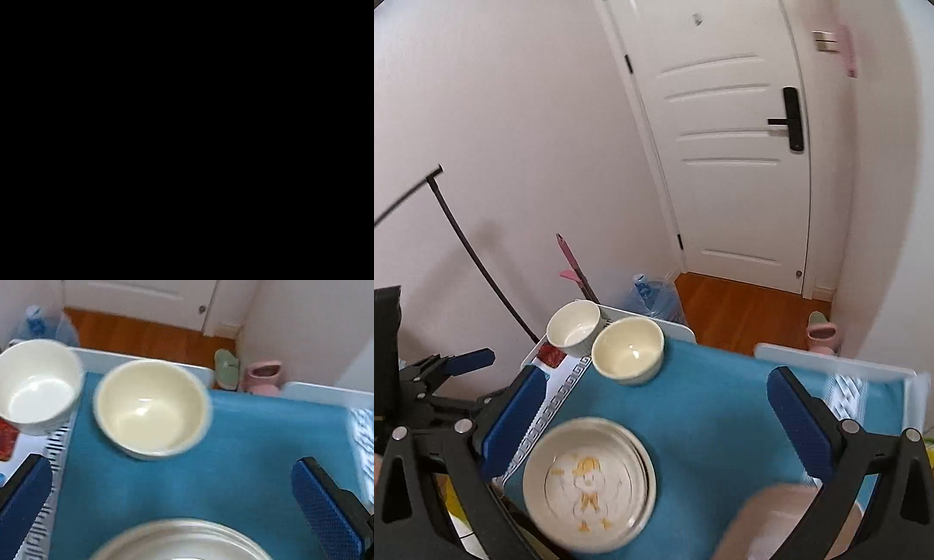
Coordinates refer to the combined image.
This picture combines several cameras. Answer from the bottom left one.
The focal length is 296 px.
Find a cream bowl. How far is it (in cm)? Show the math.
Pixel: (152, 409)
Opposite edges: (93, 409), (212, 409)
Span in pixels = 212 - 93 = 119 px
Physical span ~ 12.5 cm
Depth = focal length * physical span / span in pixels = 296 * 12.5 / 119 = 31.1 cm
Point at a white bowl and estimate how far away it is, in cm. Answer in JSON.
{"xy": [34, 387], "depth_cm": 32.3}
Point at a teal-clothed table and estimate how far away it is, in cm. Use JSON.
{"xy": [250, 446], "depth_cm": 37.1}
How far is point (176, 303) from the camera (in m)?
1.40
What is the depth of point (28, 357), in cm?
32.0
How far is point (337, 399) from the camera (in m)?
0.41
